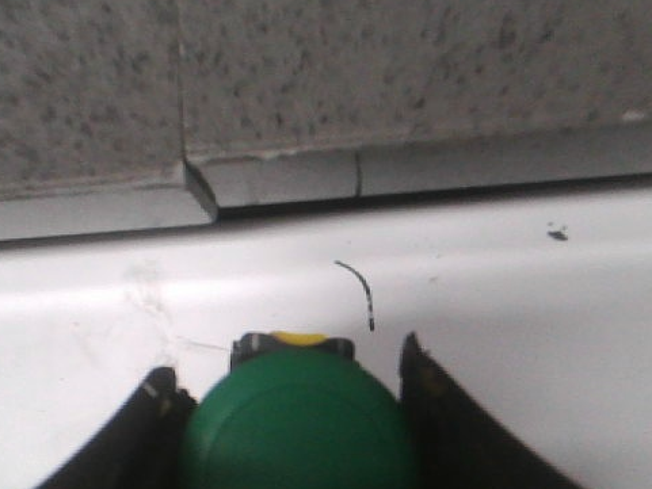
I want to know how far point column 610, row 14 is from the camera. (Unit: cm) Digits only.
15.2
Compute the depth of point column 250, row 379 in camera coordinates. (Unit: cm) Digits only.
9.9
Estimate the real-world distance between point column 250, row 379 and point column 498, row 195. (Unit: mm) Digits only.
166
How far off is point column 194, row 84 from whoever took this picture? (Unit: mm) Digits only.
150
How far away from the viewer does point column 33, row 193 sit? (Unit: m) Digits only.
0.149
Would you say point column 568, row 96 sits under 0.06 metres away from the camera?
no
